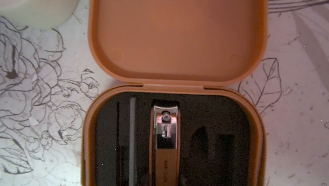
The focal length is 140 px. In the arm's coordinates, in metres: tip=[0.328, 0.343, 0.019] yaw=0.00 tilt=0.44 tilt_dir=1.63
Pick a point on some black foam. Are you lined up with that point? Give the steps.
Black foam: at (217, 114)
Spot straight below the gripper: (165, 177)
Error right in the picture ≈ 0.033 m
Error up in the picture ≈ 0.041 m
Picture right, in the arm's axes = (cos(yaw), sin(yaw)) = (cos(0.00), sin(0.00)) = (1.000, 0.000)
Picture up, in the arm's axes = (-sin(yaw), cos(yaw)) = (0.000, 1.000)
Move = error right × picture right + error up × picture up = 0.033 × (1.000, 0.000) + 0.041 × (0.000, 1.000) = (0.033, 0.041) m
Goal = tip + move = (0.328, 0.343) + (0.033, 0.041) = (0.361, 0.384) m
Distance to move = √(0.033² + 0.041²) = 0.053 m
Lined up (within 0.02 m)? 0.053 ≥ 0.02, so no
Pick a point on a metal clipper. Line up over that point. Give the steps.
Metal clipper: at (165, 148)
Spot straight below the gripper: (165, 177)
Error right in the picture ≈ 0.000 m
Error up in the picture ≈ 0.023 m
Picture right, in the arm's axes = (cos(yaw), sin(yaw)) = (cos(0.00), sin(0.00)) = (1.000, 0.000)
Picture up, in the arm's axes = (-sin(yaw), cos(yaw)) = (0.000, 1.000)
Move = error right × picture right + error up × picture up = 0.000 × (1.000, 0.000) + 0.023 × (0.000, 1.000) = (0.000, 0.023) m
Goal = tip + move = (0.328, 0.343) + (0.000, 0.023) = (0.328, 0.366) m
Distance to move = √(0.000² + 0.023²) = 0.023 m
Lined up before moving (within 0.02 m)? 0.023 ≥ 0.02, so no
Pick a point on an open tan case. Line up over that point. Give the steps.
Open tan case: at (89, 159)
Spot straight below the gripper: (165, 177)
Error right in the picture ≈ -0.049 m
Error up in the picture ≈ 0.013 m
Picture right, in the arm's axes = (cos(yaw), sin(yaw)) = (cos(0.00), sin(0.00)) = (1.000, 0.000)
Picture up, in the arm's axes = (-sin(yaw), cos(yaw)) = (0.000, 1.000)
Move = error right × picture right + error up × picture up = -0.049 × (1.000, 0.000) + 0.013 × (0.000, 1.000) = (-0.049, 0.013) m
Goal = tip + move = (0.328, 0.343) + (-0.049, 0.013) = (0.279, 0.356) m
Distance to move = √((-0.049)² + 0.013²) = 0.051 m
Lined up before moving (within 0.02 m)? 0.051 ≥ 0.02, so no
